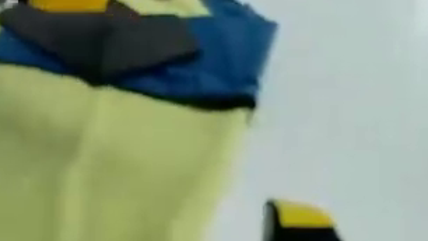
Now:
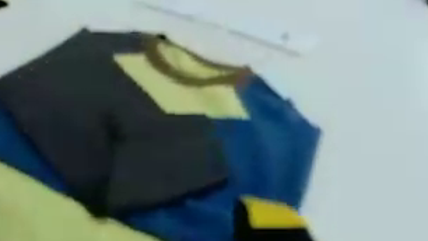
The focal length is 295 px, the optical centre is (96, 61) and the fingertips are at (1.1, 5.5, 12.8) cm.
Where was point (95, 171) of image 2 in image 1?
[90, 55]
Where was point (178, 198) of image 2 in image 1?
[160, 65]
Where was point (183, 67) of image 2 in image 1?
out of view
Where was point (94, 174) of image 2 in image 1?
[89, 56]
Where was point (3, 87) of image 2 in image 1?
[8, 14]
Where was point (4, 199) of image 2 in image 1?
[15, 90]
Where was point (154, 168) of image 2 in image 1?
[137, 48]
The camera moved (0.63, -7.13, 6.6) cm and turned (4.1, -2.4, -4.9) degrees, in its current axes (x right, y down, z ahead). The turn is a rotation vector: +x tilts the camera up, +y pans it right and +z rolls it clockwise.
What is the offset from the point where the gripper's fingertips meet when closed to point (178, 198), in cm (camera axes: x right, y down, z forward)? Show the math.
In image 1: (160, 65)
Lens distortion: too large to triangulate
Estimated depth: about 19.2 cm
Right of the camera: about 6.0 cm
Down from the camera: about 9.9 cm
From the fingertips = (right, down, depth) - fingertips = (6.0, 9.9, 19.2) - (1.1, 5.5, 12.8) = (4.9, 4.4, 6.4) cm
Between the fingers? no
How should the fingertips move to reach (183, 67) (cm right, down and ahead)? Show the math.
In image 1: out of view, so can't triangulate
Estimated depth: about 32.1 cm
Right of the camera: about 9.8 cm
Down from the camera: about 0.7 cm
From the fingertips = (right, down, depth) - fingertips = (9.8, 0.7, 32.1) - (1.1, 5.5, 12.8) = (8.7, -4.8, 19.3) cm
Between the fingers? no
